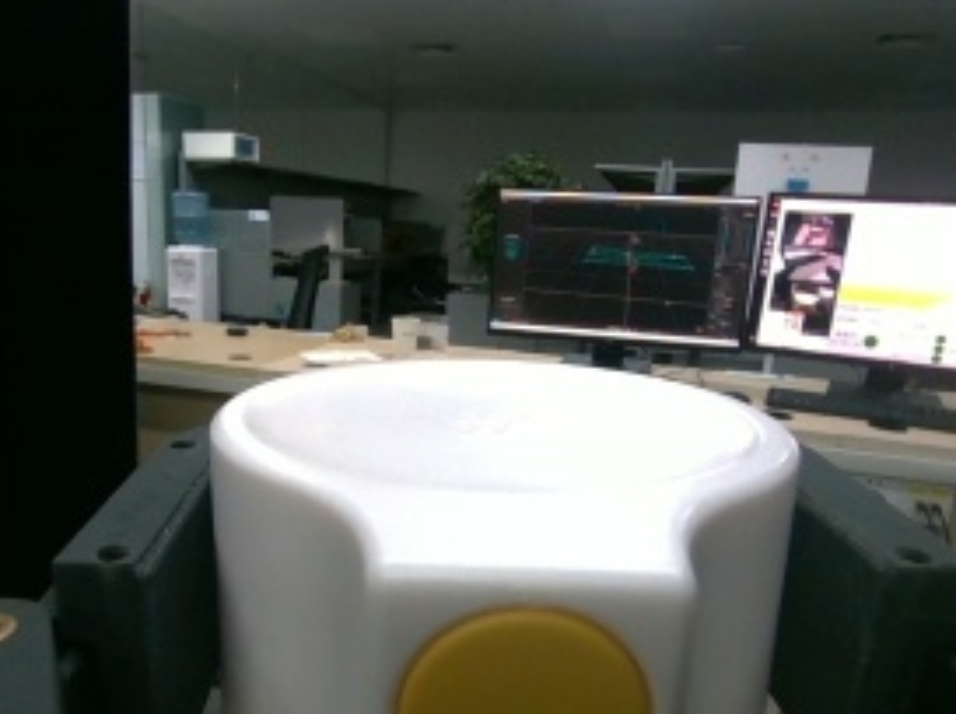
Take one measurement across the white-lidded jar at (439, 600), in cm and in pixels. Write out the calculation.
True span ≈ 5.5 cm
Opposite edges: (222, 600), (779, 600)
Span in the image = 779 - 222 = 557 px
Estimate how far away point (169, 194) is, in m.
4.58
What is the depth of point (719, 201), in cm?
167.1
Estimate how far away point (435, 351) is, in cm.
193.1
